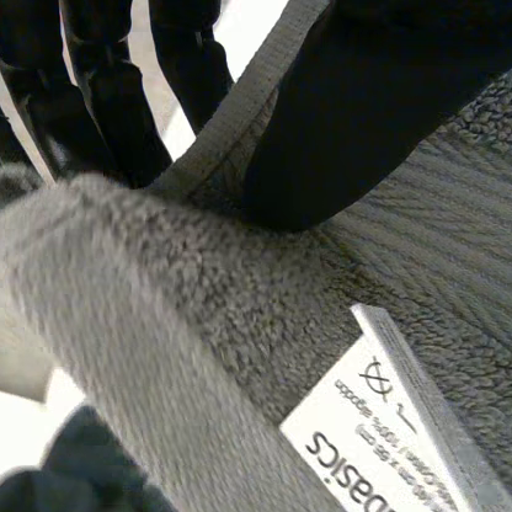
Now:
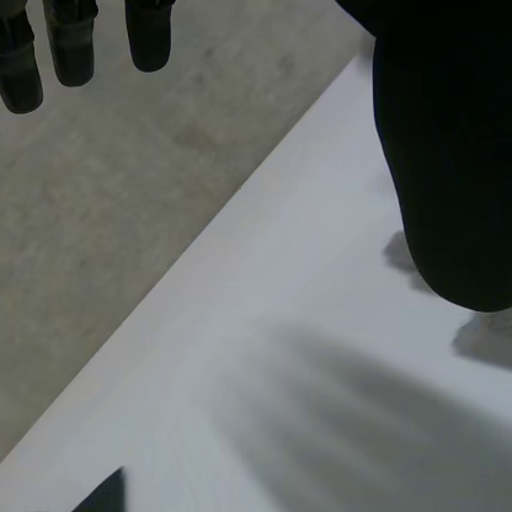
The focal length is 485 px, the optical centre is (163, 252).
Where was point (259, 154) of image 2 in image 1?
out of view
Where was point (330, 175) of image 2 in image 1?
out of view
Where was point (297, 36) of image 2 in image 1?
out of view
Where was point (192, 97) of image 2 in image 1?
out of view
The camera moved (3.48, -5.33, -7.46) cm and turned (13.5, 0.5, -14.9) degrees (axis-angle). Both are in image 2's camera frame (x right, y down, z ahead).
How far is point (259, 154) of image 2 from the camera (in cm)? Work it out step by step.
Match in image 1: out of view, so can't triangulate
Depth by eye ≈ 72.5 cm
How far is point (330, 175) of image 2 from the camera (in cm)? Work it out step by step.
Match in image 1: out of view, so can't triangulate
Depth by eye ≈ 48.7 cm
